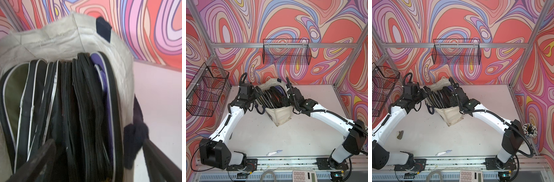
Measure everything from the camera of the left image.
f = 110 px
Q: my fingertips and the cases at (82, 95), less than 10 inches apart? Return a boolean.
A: true
